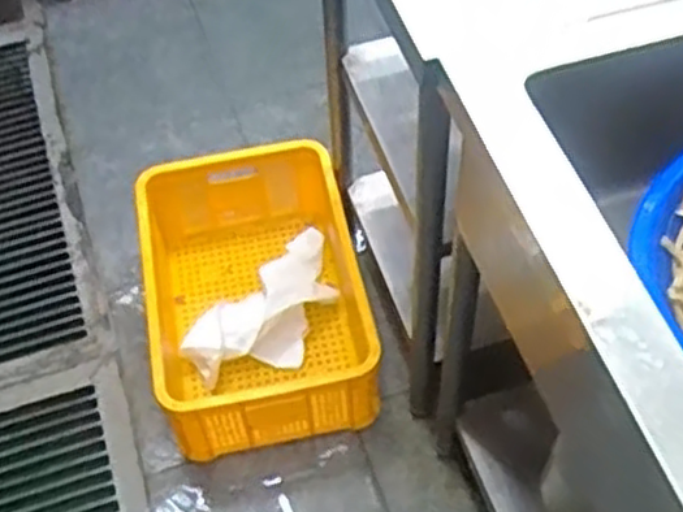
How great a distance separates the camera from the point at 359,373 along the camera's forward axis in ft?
4.71

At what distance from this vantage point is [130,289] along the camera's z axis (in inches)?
70.14

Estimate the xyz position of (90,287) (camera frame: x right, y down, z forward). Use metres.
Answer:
(-0.481, 0.061, 1.761)

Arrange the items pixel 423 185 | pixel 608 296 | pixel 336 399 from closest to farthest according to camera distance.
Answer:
pixel 608 296 < pixel 423 185 < pixel 336 399

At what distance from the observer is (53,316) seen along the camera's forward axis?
1734 millimetres

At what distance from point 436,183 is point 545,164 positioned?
0.31 metres

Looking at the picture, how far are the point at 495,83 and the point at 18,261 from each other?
49.40 inches

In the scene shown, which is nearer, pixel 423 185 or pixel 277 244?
pixel 423 185

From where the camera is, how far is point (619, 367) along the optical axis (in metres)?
0.69

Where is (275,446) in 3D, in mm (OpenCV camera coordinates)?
(-115, 330, 1596)

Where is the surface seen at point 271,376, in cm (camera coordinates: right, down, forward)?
(-12.3, 21.1, 161.7)

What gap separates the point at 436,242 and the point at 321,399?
1.310 ft

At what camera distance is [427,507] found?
1.52 m

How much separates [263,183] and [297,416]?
19.25 inches

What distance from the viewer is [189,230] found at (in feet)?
5.84

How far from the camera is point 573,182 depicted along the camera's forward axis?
0.78m

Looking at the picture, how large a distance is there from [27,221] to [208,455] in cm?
68.6

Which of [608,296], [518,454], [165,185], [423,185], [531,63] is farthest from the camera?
[165,185]

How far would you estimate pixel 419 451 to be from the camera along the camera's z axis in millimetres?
1551

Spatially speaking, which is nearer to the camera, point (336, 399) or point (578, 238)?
point (578, 238)

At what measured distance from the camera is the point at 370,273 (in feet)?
5.35

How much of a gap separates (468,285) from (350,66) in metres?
0.42

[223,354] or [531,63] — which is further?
[223,354]
